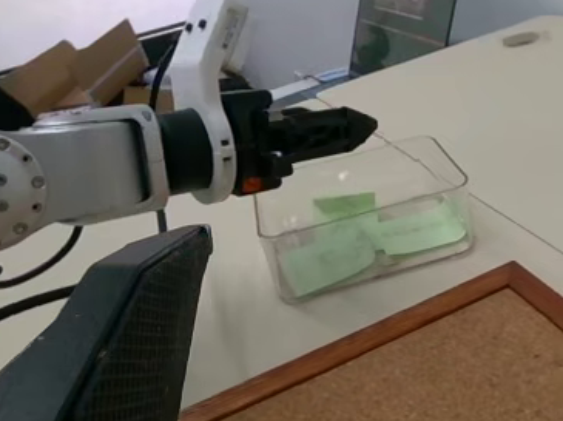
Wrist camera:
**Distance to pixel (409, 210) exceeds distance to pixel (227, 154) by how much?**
Depth difference is 71mm.

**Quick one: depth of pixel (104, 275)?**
I'd say 78mm.

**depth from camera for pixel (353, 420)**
Its depth is about 306mm.

